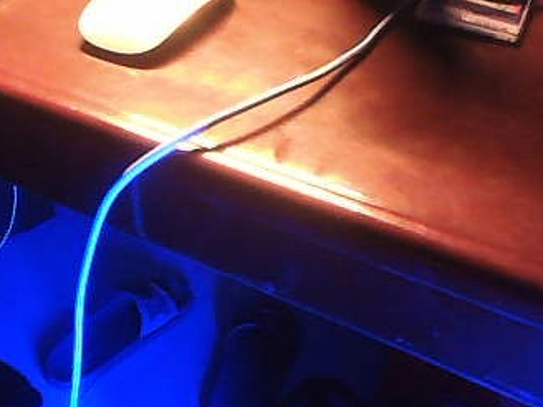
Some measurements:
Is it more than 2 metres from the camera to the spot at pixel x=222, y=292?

No

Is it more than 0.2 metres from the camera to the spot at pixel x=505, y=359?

Yes

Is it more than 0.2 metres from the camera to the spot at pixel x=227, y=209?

Yes

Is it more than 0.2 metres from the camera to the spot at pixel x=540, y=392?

Yes

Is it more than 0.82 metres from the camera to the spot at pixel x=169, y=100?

No

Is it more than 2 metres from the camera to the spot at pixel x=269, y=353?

No

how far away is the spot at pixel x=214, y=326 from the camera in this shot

Estimated at 1.20 metres.

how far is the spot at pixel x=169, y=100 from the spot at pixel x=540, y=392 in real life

0.21 metres

